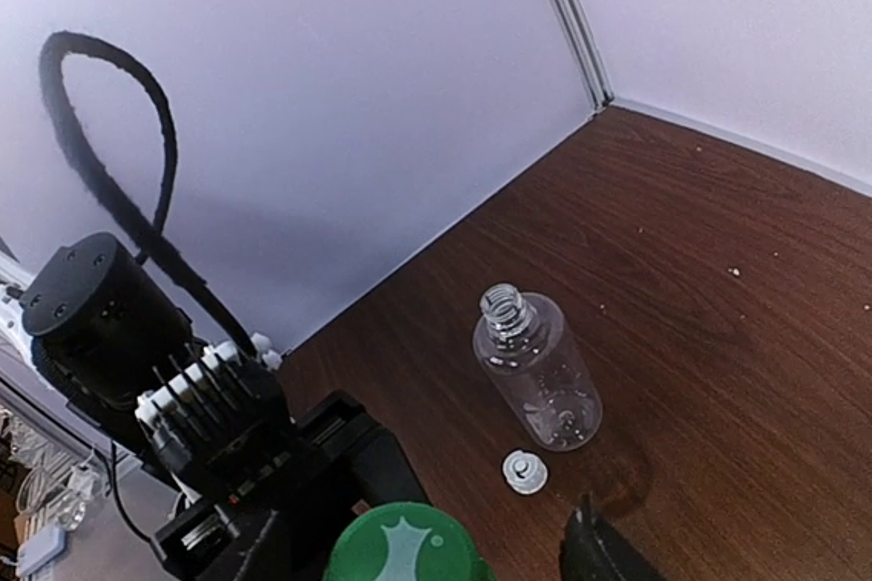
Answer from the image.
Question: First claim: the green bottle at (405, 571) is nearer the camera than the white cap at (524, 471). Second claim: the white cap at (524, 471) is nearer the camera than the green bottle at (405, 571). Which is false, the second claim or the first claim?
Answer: the second claim

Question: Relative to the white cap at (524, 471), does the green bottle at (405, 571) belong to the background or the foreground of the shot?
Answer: the foreground

